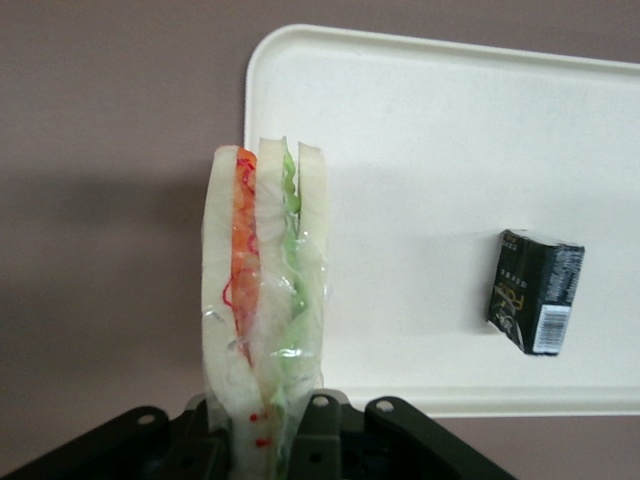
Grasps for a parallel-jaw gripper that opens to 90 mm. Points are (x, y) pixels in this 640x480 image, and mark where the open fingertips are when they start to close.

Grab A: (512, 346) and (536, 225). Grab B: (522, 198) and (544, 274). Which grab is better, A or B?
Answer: A

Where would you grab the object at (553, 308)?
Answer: [[491, 340], [559, 230]]

